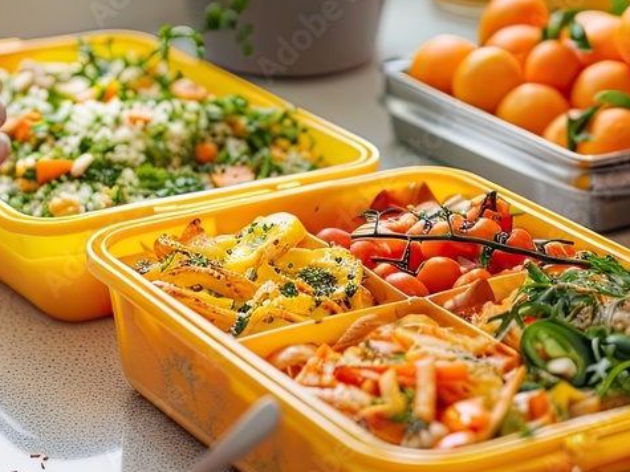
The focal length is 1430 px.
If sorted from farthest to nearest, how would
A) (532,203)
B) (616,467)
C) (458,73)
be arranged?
(458,73)
(532,203)
(616,467)

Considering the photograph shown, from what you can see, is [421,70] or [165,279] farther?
[421,70]

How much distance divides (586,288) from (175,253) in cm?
30

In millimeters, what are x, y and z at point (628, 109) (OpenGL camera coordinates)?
(292, 118, -1354)

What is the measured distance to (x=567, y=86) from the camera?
4.73ft

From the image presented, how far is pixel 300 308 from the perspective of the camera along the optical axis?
3.31 feet

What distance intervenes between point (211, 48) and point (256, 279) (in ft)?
2.32

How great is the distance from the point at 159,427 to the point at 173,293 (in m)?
0.10

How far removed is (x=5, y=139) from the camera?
2.63 feet

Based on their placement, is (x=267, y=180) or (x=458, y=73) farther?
(x=458, y=73)

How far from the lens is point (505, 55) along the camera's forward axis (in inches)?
57.0

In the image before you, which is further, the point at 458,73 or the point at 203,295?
the point at 458,73

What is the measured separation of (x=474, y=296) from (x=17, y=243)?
40 centimetres

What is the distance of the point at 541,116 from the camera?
1.39 meters

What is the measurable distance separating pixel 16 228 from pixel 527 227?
42 cm

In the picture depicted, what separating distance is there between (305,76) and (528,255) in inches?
28.1

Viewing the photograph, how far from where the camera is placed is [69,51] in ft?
5.22

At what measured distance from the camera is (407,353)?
3.01ft

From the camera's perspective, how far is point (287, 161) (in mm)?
1371

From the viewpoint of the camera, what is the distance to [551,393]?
34.9 inches

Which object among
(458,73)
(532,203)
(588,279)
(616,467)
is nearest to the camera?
(616,467)

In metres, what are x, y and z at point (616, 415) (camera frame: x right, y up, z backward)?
(0.17, -0.10, -0.84)

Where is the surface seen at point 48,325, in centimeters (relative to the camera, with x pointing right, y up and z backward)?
(-22, -8, -120)
